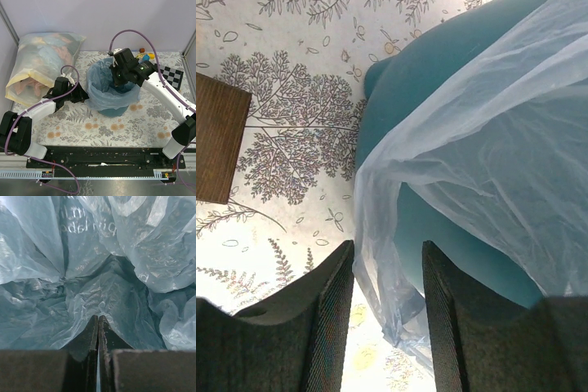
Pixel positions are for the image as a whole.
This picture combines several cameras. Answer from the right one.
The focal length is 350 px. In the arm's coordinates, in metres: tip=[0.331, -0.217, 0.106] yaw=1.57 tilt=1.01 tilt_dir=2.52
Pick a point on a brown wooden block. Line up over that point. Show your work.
Brown wooden block: pixel (206, 137)
Going straight down, the gripper lands at: (386, 243)
Error right in the picture ≈ -0.048 m
Error up in the picture ≈ 0.046 m
Picture right, in the arm's axes = (cos(yaw), sin(yaw)) = (cos(1.57), sin(1.57)) = (0.001, 1.000)
Picture up, in the arm's axes = (-sin(yaw), cos(yaw)) = (-1.000, 0.001)
Move = error right · picture right + error up · picture up = -0.048 · (0.001, 1.000) + 0.046 · (-1.000, 0.001) = (-0.046, -0.048) m
Goal = tip + move = (0.331, -0.217) + (-0.046, -0.048) = (0.285, -0.265) m
Distance to move = √((-0.046)² + (-0.048)²) = 0.066 m
Lined up already (within 0.02 m)? 0.066 ≥ 0.02, so no
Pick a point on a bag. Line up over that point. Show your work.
Bag: pixel (577, 139)
Going straight down, the gripper lands at: (386, 243)
Error right in the picture ≈ 0.027 m
Error up in the picture ≈ 0.043 m
Picture right, in the arm's axes = (cos(yaw), sin(yaw)) = (cos(1.57), sin(1.57)) = (0.001, 1.000)
Picture up, in the arm's axes = (-sin(yaw), cos(yaw)) = (-1.000, 0.001)
Move = error right · picture right + error up · picture up = 0.027 · (0.001, 1.000) + 0.043 · (-1.000, 0.001) = (-0.043, 0.027) m
Goal = tip + move = (0.331, -0.217) + (-0.043, 0.027) = (0.288, -0.190) m
Distance to move = √((-0.043)² + 0.027²) = 0.051 m
Lined up already (within 0.02 m)? 0.051 ≥ 0.02, so no
